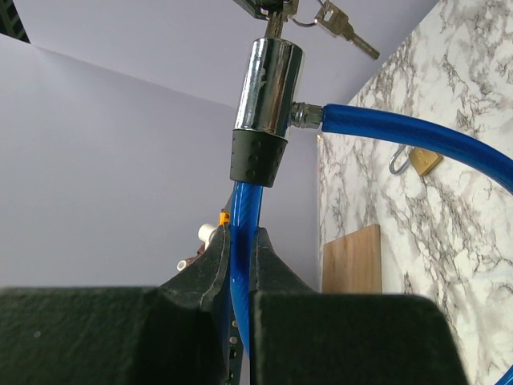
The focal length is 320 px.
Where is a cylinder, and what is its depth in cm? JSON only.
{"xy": [275, 59], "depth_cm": 12.8}
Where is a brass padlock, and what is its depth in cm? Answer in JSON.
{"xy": [425, 160], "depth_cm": 58.8}
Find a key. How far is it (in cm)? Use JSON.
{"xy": [330, 16], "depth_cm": 16.3}
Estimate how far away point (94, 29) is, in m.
0.844
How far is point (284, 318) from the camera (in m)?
0.036
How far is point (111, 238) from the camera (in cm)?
75.6
